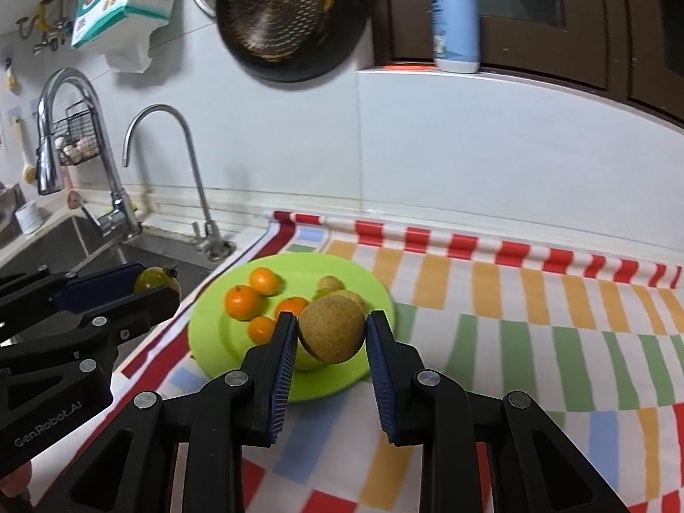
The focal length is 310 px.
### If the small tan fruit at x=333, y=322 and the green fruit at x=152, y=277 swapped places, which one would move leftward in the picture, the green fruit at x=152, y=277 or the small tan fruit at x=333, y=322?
the small tan fruit

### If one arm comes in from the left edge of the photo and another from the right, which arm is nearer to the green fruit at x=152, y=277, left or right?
left

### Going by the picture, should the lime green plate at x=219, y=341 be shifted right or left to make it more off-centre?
left

